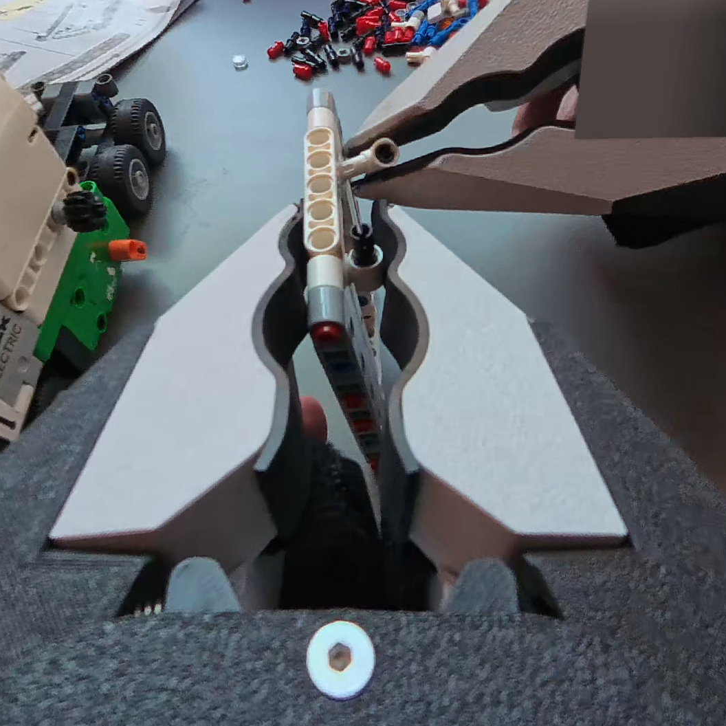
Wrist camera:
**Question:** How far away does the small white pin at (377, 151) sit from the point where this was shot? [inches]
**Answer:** 5 in

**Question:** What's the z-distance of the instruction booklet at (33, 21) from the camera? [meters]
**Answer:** 0.32 m

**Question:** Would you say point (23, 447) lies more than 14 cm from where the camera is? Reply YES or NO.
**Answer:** NO

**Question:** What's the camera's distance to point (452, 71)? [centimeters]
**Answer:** 13 cm

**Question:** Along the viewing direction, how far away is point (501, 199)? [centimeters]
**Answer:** 14 cm

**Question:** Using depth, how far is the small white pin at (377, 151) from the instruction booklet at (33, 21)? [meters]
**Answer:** 0.33 m

